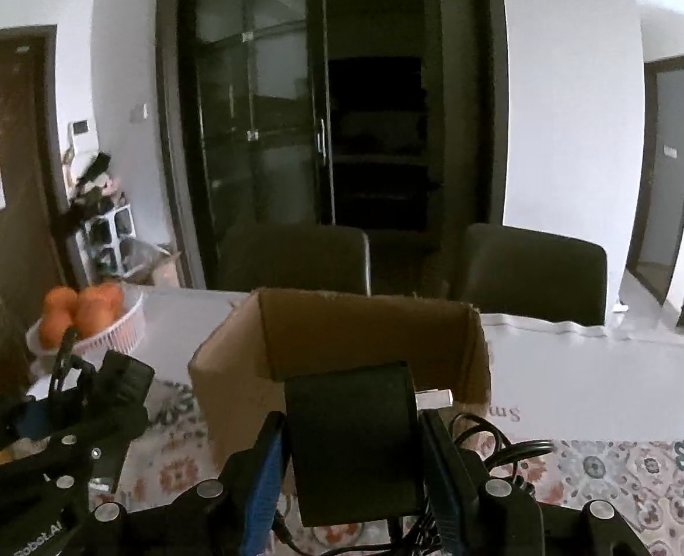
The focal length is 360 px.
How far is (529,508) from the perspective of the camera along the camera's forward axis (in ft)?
0.187

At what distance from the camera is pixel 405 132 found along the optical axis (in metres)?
1.485

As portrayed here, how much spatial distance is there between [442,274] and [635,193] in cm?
101.3

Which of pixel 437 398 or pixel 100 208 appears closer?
pixel 437 398

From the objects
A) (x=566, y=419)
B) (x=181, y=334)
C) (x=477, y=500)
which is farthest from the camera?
(x=181, y=334)

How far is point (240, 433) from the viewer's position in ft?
0.839

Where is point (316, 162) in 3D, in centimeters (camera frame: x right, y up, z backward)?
(-11.5, 51.0, -152.9)

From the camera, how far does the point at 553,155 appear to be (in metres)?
1.145

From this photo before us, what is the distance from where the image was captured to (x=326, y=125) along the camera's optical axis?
4.769ft

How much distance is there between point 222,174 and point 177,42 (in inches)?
31.44

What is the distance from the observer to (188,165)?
1.686 meters

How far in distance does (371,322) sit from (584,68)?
137.6cm

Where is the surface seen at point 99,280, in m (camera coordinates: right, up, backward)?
(-1.398, 0.037, -1.743)

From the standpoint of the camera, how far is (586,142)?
1.079 m

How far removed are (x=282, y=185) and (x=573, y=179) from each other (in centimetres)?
125.3

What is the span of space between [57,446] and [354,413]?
109mm

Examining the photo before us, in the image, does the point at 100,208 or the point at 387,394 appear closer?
the point at 387,394

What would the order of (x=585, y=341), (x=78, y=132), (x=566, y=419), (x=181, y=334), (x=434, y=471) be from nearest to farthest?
(x=434, y=471) < (x=566, y=419) < (x=585, y=341) < (x=181, y=334) < (x=78, y=132)

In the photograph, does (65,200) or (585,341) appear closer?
(585,341)

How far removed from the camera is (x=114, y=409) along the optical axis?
0.411ft

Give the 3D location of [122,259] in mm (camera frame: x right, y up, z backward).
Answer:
(-1192, 137, -1702)

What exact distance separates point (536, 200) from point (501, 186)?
0.154 m

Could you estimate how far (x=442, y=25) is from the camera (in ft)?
4.083
